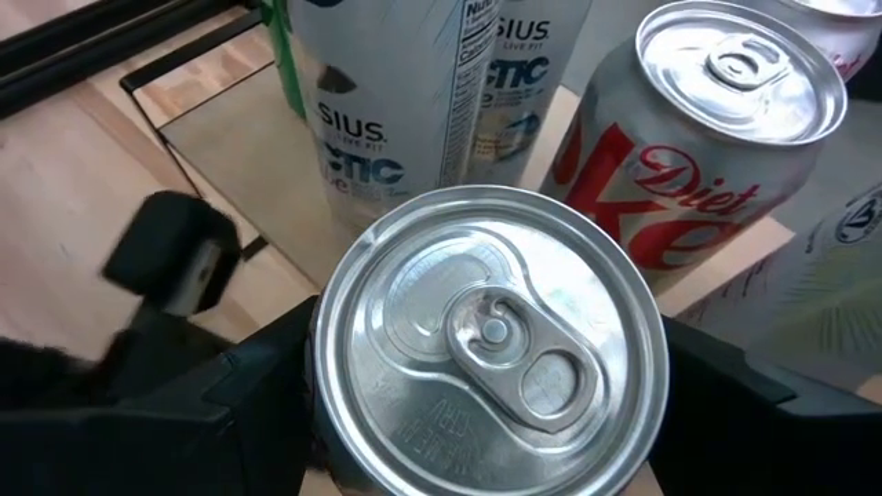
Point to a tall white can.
(400, 95)
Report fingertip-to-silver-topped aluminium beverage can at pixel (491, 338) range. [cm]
around 3.9 cm
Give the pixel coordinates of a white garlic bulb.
white garlic bulb not visible
